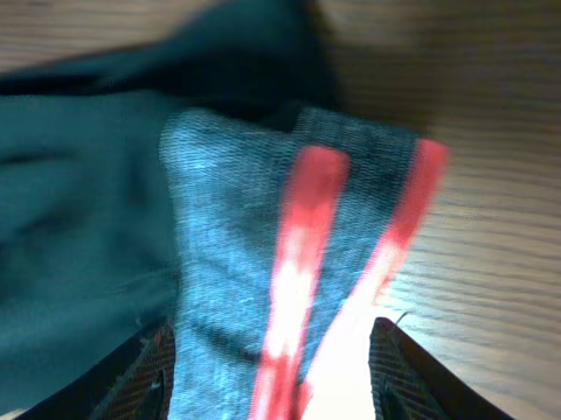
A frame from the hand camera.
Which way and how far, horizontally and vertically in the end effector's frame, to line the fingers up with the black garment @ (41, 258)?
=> Left by 0.126 m, down by 0.038 m
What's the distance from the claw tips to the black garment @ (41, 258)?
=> Approx. 0.167 m
